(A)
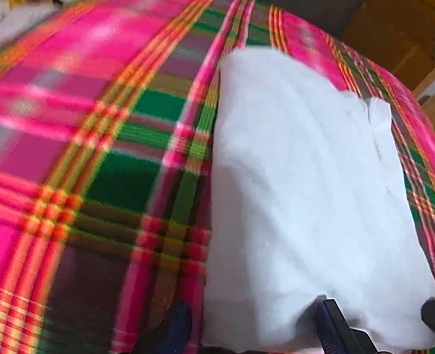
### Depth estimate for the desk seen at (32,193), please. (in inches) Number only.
5.2

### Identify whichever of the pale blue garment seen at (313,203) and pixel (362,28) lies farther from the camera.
pixel (362,28)

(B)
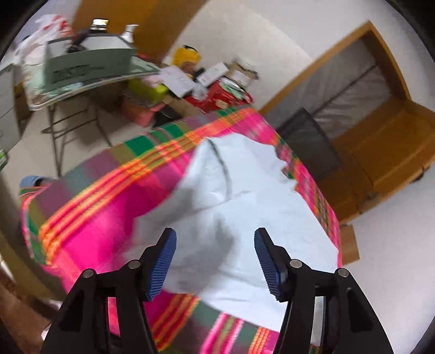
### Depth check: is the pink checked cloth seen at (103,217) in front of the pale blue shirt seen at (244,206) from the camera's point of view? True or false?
True

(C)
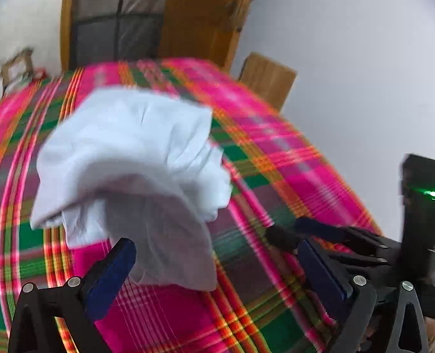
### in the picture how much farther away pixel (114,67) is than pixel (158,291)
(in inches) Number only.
12.6

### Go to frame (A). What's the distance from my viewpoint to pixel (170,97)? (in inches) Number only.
8.5

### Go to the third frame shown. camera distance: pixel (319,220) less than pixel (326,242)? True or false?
False

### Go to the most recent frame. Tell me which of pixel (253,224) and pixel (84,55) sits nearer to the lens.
pixel (253,224)

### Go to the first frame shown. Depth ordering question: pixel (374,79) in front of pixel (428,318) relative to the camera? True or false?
False

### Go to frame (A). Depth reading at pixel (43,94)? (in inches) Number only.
7.1

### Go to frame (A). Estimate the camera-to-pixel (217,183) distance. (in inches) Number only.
5.7

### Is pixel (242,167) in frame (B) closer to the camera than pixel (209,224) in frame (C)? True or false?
False

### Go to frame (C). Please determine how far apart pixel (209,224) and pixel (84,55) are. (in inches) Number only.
35.1

